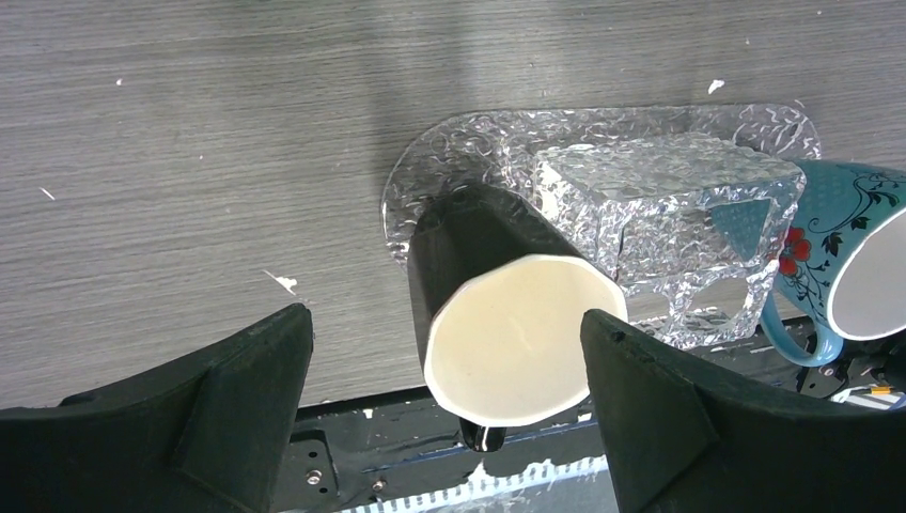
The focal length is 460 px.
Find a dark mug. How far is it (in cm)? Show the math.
Pixel: (504, 283)
Edges: (419, 350), (583, 258)
Size in the image = √((583 − 419)² + (350 − 258)²) = 188 px
Real size ≈ 7.0 cm
Depth = focal length × real size / size in the image = 460 × 7.0 / 188 = 17.1 cm
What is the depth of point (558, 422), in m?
0.379
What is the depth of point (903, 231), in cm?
23.9
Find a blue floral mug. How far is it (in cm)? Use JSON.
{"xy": [841, 273], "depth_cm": 20.9}
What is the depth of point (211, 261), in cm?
26.0
